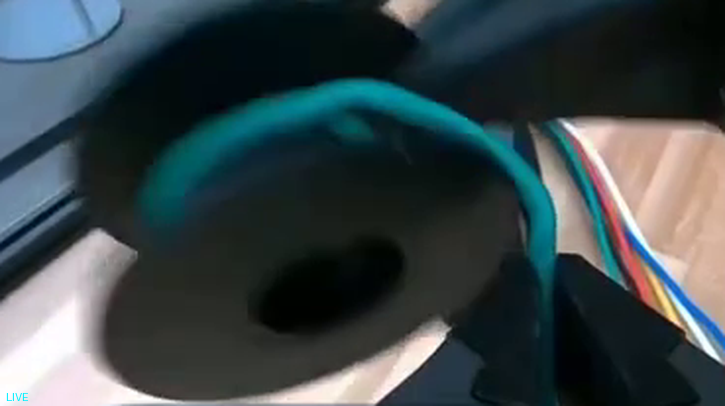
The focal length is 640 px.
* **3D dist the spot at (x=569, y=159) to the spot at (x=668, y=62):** 0.30m.
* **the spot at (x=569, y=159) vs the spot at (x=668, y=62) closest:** The spot at (x=668, y=62).
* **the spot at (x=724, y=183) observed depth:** 0.39m.
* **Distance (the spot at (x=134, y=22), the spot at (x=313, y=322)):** 2.23m.
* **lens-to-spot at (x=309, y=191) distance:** 0.10m.
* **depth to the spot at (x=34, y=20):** 2.13m.
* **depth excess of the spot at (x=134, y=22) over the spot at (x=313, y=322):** 2.03m.
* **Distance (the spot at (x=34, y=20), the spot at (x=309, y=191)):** 2.33m.
